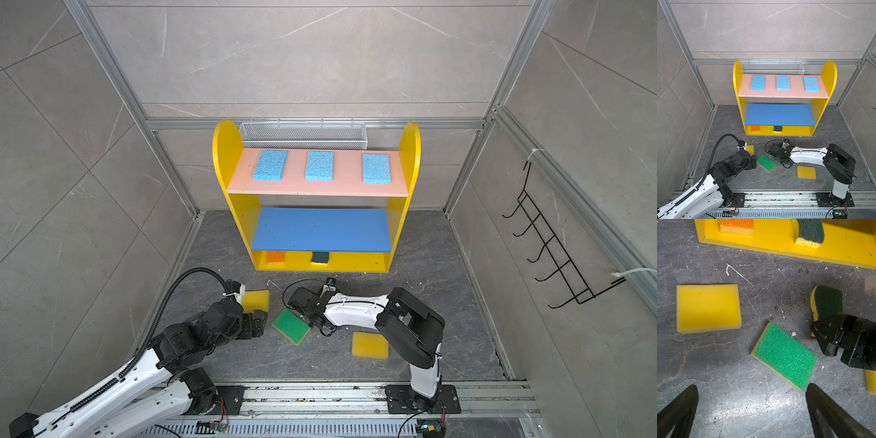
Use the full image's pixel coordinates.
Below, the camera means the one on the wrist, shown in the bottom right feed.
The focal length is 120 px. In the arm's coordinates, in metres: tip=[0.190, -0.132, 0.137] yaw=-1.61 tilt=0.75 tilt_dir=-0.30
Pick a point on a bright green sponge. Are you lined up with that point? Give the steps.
Bright green sponge: pixel (784, 355)
Going straight down, the gripper lands at: (734, 373)
Error right in the image ~ 0.089 m
Error up in the image ~ 0.029 m
Image right, in the arm's axes = (cos(yaw), sin(yaw)) = (cos(-1.61), sin(-1.61)) = (-0.039, -0.999)
Image up, in the arm's axes = (-sin(yaw), cos(yaw)) = (0.999, -0.039)
Move = error right * image right + error up * image up = 0.089 * (-0.039, -0.999) + 0.029 * (0.999, -0.039) = (0.026, -0.090) m
Target = tip + move = (0.190, -0.132) + (0.026, -0.090) = (0.216, -0.222) m
Length of the move = sqrt(0.026**2 + (-0.090)**2) = 0.094 m
Lined up (within 0.02 m)? 0.094 >= 0.02, so no
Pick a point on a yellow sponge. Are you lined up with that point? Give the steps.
Yellow sponge: pixel (708, 309)
Going straight down, the gripper lands at: (734, 373)
Error right in the image ~ -0.048 m
Error up in the image ~ 0.097 m
Image right, in the arm's axes = (cos(yaw), sin(yaw)) = (cos(-1.61), sin(-1.61)) = (-0.039, -0.999)
Image up, in the arm's axes = (-sin(yaw), cos(yaw)) = (0.999, -0.039)
Move = error right * image right + error up * image up = -0.048 * (-0.039, -0.999) + 0.097 * (0.999, -0.039) = (0.099, 0.044) m
Target = tip + move = (0.190, -0.132) + (0.099, 0.044) = (0.289, -0.088) m
Length of the move = sqrt(0.099**2 + 0.044**2) = 0.108 m
Lined up (within 0.02 m)? 0.108 >= 0.02, so no
